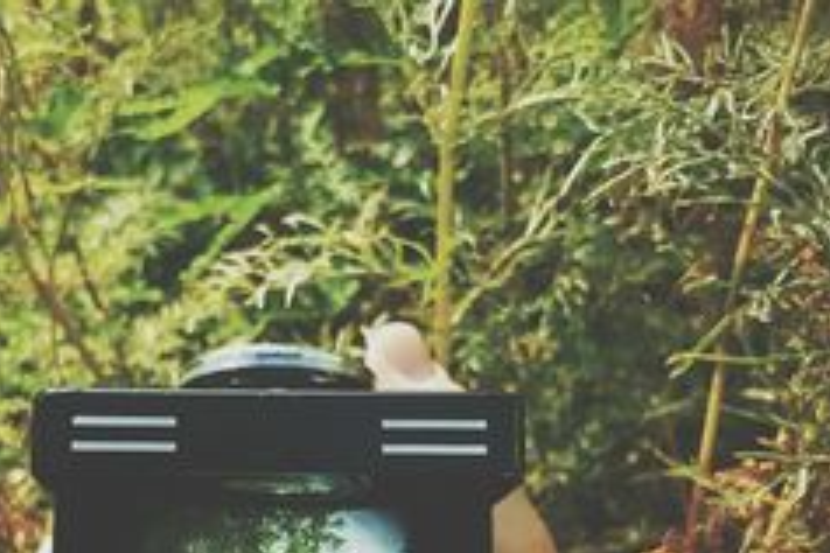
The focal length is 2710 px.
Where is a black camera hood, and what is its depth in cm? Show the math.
Pixel: (278, 435)
Edges: (33, 432), (520, 439)
Apparent span = √((520 - 33)² + (439 - 432)²) = 487 px
Actual span ≈ 10.0 cm
Depth = focal length × actual span / apparent span = 2710 × 10.0 / 487 = 55.6 cm
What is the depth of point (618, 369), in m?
0.751
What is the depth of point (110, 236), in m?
0.793
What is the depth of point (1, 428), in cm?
77.6
